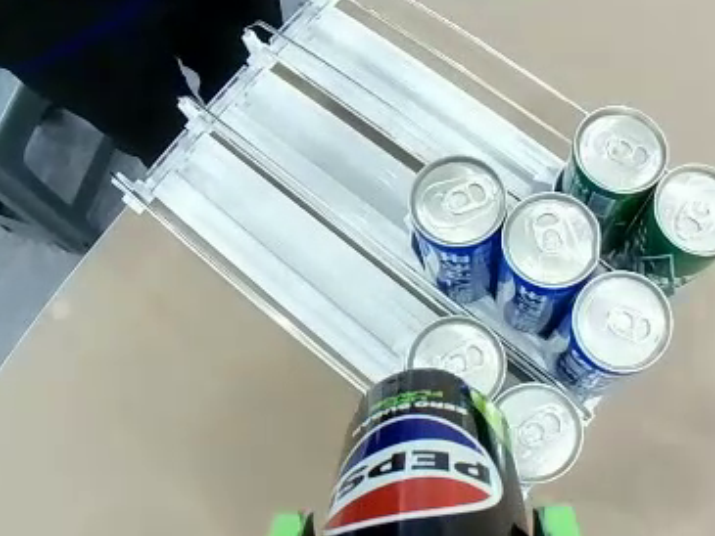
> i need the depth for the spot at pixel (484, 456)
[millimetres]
150 millimeters
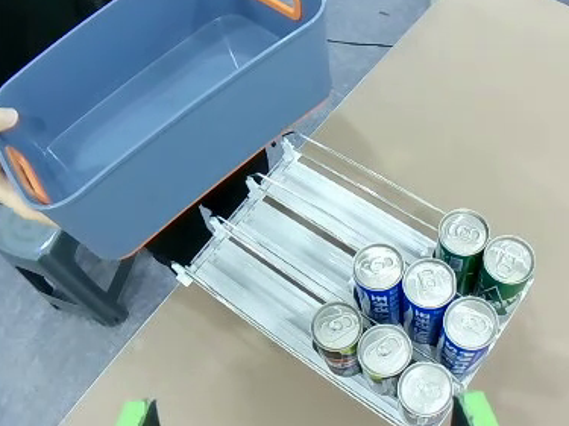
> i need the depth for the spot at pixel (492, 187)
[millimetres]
689 millimeters
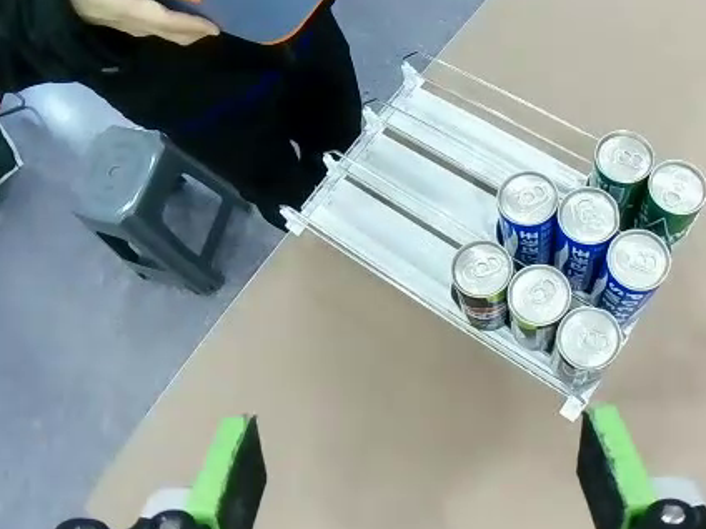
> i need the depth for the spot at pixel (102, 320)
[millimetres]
1796 millimeters
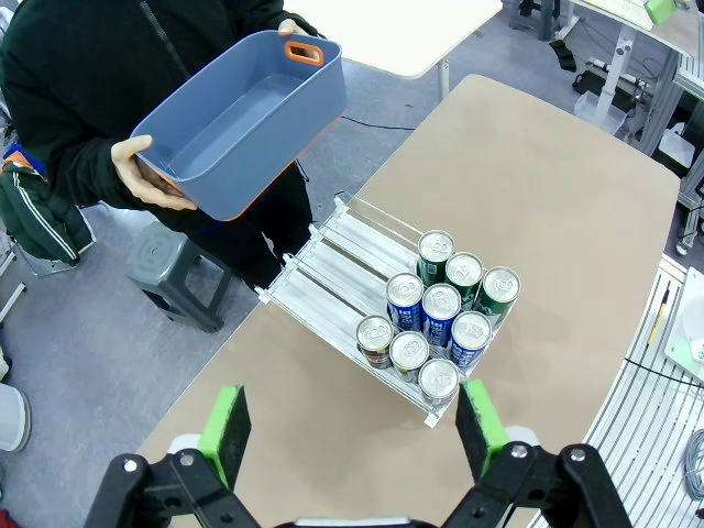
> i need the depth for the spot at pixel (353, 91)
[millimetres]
2307 millimeters
